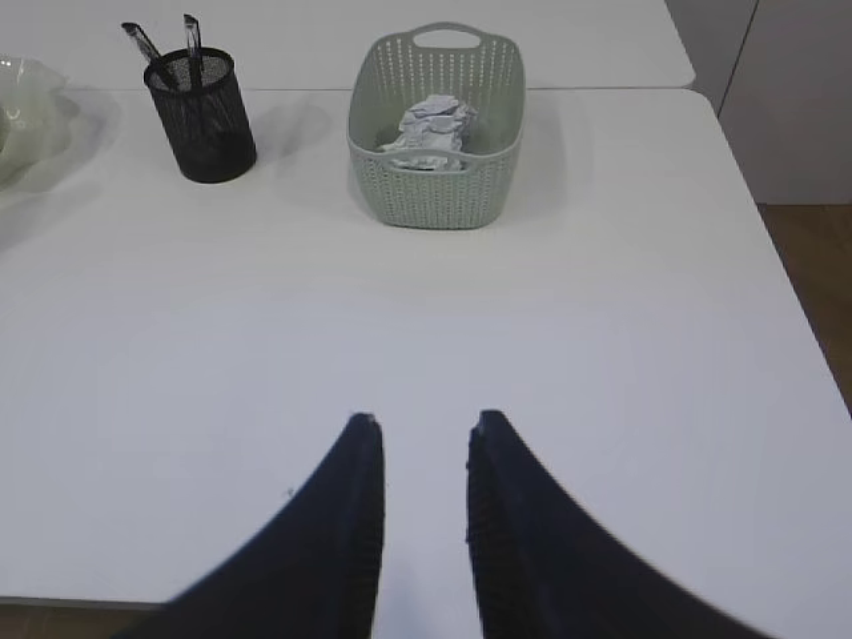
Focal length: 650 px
Quick check: is the pen holder at (205, 123) less than 6 centimetres wide? Yes or no?
No.
The basket at (401, 72) stays where it is. Does the pen holder at (205, 123) need to be moved left or right to reach it?
Right.
